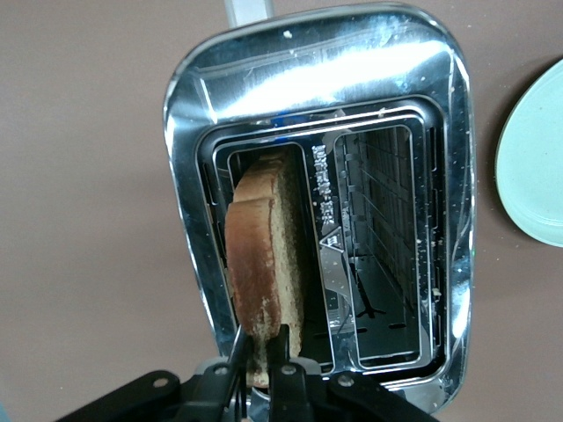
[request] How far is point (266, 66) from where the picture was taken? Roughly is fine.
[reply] That's 15 cm.
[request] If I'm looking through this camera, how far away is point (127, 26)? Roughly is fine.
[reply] Depth: 31 cm.
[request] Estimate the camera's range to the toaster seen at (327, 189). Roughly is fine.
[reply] It's 17 cm away.
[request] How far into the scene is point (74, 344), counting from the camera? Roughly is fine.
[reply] Depth: 41 cm.
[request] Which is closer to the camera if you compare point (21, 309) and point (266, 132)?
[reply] It looks like point (266, 132) is nearer.
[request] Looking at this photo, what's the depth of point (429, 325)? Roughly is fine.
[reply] About 20 cm from the camera.
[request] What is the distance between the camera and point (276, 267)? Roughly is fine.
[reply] Point (276, 267) sits about 14 cm away.
